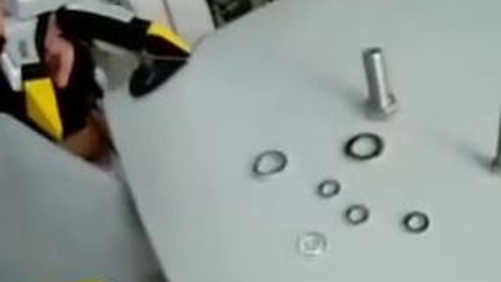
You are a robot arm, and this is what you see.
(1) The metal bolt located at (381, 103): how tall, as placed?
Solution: approximately 0.065 m
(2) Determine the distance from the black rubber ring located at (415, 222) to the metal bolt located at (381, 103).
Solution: approximately 0.126 m
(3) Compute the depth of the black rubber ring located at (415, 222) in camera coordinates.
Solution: approximately 0.248 m
